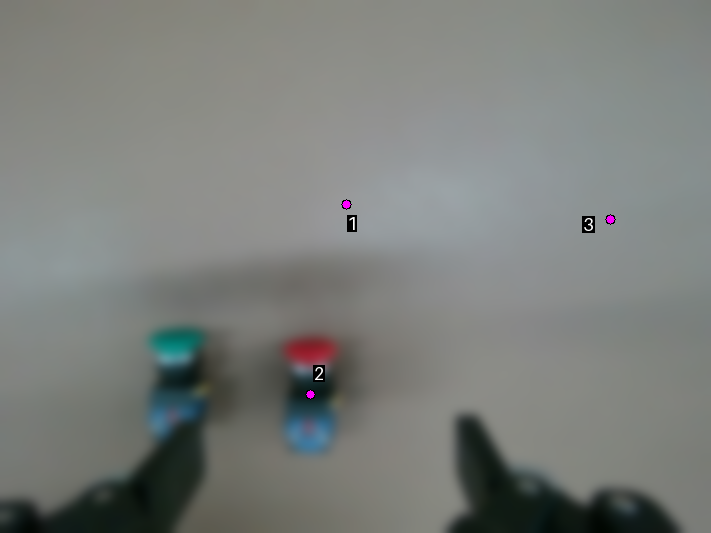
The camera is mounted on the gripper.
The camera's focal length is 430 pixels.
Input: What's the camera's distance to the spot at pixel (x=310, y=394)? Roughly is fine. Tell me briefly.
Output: About 12 inches.
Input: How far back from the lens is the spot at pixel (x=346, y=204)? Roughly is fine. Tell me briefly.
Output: Estimated at 13 inches.
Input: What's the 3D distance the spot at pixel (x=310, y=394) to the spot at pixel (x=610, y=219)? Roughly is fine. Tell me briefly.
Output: Somewhere around 10 inches.
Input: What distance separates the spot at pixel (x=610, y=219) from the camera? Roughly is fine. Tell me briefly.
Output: 13 inches from the camera.
